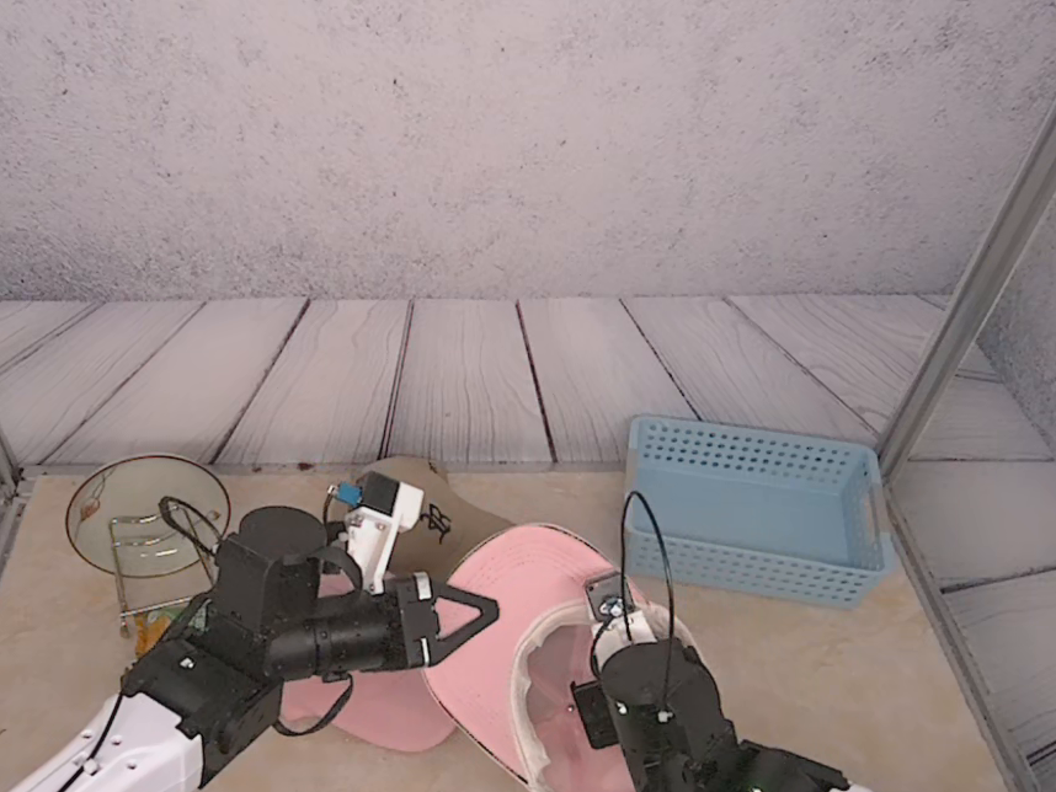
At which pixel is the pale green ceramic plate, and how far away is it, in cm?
(115, 519), 100.6 cm
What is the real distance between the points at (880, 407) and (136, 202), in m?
0.94
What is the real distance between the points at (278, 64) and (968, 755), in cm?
98.6
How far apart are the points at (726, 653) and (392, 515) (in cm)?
55.1
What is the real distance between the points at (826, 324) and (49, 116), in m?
0.89
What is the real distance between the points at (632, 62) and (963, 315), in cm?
50.5
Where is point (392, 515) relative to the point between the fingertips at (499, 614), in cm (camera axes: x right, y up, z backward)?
-8.2, 7.5, 3.2
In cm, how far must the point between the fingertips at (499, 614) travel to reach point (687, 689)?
17.0
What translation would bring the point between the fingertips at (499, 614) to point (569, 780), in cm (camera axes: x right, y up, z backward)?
6.7, -14.7, -7.3
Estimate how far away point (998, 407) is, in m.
1.04
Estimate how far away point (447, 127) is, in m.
0.93
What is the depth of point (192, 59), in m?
0.88
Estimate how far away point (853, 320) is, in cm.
110.7
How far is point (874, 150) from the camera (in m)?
0.94
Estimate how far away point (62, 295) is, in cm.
107.5
